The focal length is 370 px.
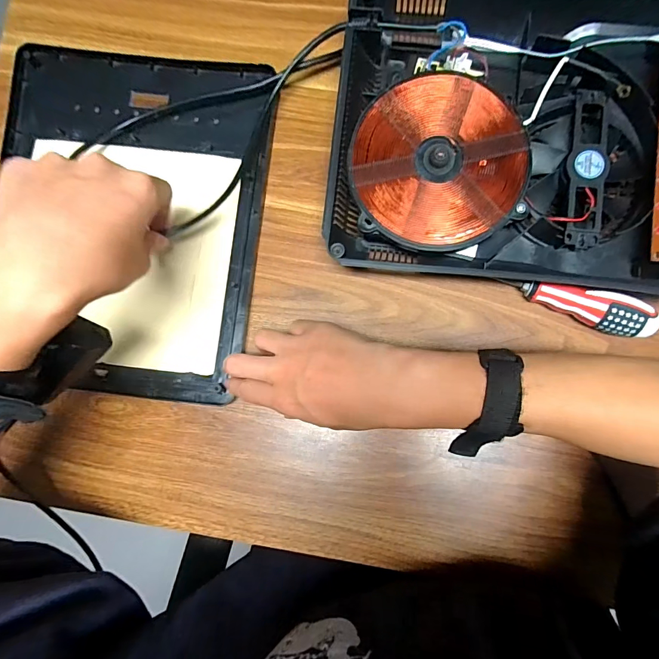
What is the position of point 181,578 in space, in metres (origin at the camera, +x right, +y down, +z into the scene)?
(-0.169, 0.290, 0.424)

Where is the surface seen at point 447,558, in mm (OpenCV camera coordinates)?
(113, 219, 329)

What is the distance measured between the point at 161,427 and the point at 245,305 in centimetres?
14.8

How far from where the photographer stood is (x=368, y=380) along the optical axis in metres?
0.246

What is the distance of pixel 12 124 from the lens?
0.438 m

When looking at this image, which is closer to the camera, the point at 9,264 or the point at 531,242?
the point at 9,264

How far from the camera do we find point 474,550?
0.326 m

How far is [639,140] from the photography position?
0.339 m

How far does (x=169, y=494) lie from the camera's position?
371 mm

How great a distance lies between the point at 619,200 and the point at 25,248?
0.469 m

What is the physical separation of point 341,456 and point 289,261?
203mm

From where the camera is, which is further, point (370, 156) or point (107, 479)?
point (107, 479)

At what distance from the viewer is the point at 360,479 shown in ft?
1.149

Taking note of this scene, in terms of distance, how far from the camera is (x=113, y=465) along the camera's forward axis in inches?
15.16

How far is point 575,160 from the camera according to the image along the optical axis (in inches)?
12.90

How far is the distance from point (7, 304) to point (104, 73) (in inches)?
13.82

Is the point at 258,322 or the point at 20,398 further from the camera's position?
the point at 258,322

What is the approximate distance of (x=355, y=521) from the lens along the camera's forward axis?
0.344 metres

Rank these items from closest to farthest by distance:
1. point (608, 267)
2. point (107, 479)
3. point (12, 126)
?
point (608, 267)
point (107, 479)
point (12, 126)

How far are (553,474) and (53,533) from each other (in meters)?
0.468

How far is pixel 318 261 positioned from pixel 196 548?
0.361m

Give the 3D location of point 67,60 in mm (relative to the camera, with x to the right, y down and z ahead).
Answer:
(-275, -283, 444)

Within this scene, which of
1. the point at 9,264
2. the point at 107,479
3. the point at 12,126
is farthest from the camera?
the point at 12,126
